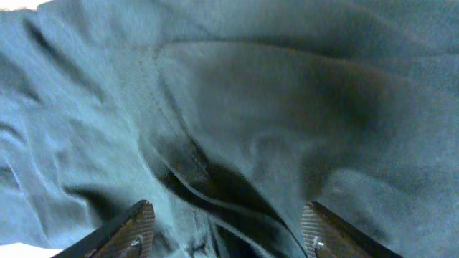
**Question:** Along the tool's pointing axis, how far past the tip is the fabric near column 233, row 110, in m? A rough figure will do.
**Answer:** Around 0.04 meters to go.

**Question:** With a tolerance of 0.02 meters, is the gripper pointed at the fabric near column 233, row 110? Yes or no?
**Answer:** no

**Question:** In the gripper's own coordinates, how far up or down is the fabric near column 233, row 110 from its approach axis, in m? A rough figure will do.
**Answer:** Move 0.03 meters up.

